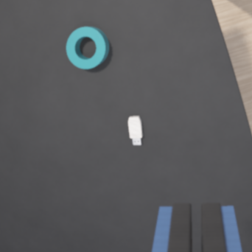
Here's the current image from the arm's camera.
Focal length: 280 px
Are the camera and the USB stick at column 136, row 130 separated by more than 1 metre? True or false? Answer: false
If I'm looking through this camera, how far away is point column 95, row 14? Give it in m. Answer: 0.38 metres
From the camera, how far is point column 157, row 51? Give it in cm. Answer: 38 centimetres
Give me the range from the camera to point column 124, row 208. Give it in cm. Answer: 48 centimetres
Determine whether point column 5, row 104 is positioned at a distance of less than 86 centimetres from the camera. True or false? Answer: true
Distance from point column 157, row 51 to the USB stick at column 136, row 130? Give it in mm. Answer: 117 millimetres
